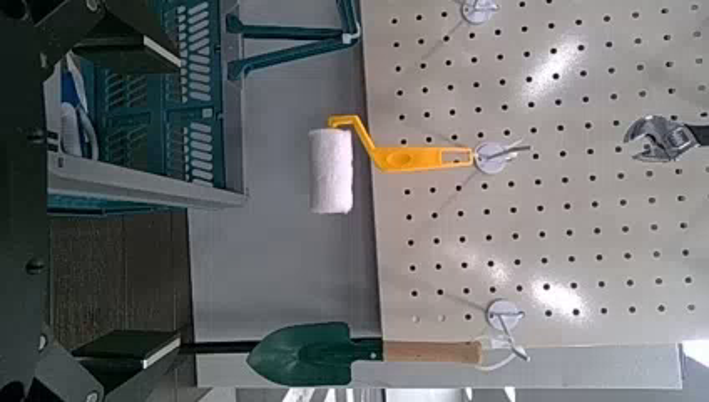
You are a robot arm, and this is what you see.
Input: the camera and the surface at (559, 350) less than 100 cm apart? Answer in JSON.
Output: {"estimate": true}
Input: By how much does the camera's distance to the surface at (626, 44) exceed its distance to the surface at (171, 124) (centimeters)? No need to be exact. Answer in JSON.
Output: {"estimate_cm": 5}
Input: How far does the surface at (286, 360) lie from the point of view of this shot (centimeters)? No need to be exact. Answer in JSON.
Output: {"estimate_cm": 33}
